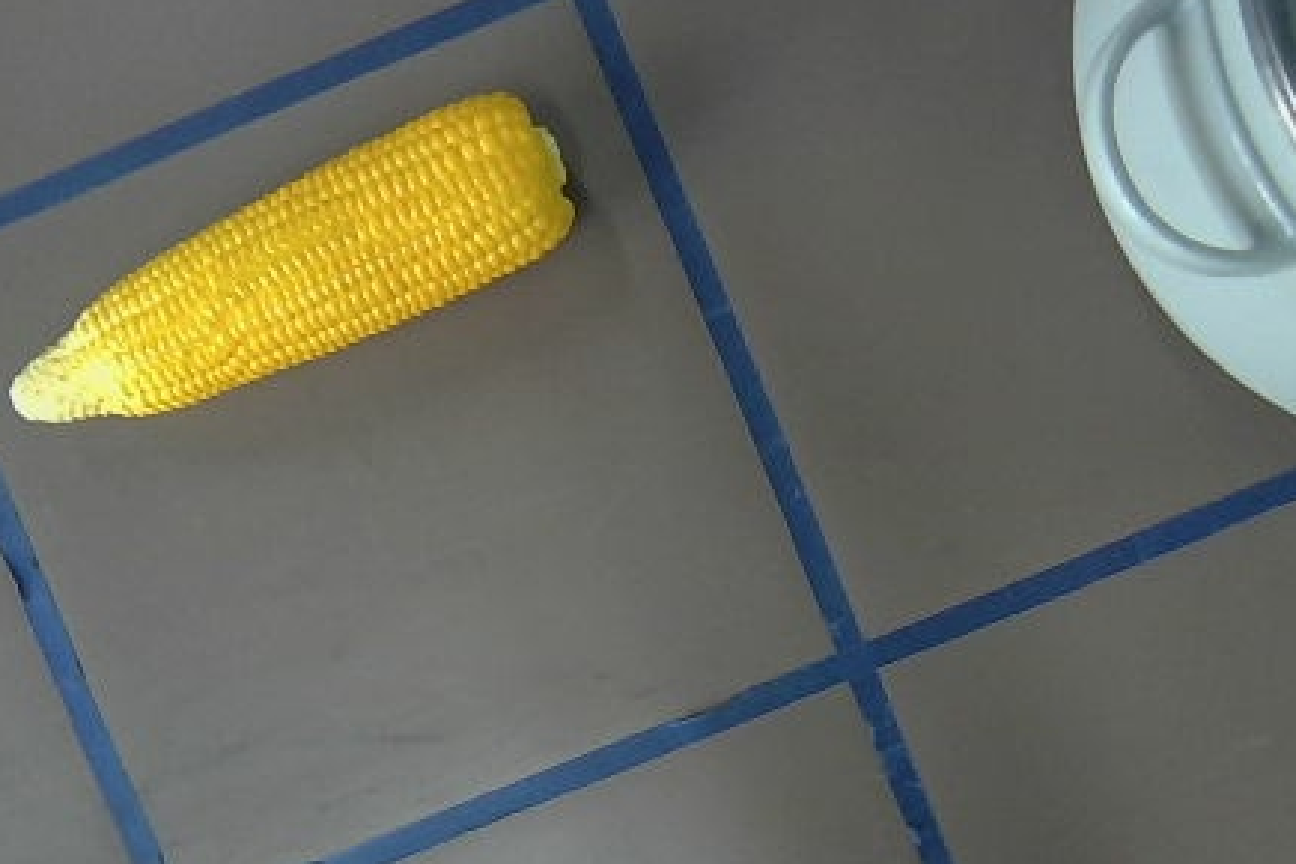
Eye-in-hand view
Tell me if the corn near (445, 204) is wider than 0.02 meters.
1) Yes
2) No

1)

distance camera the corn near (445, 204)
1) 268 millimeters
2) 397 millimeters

2)

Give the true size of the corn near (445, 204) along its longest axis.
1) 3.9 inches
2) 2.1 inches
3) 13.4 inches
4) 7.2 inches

4)

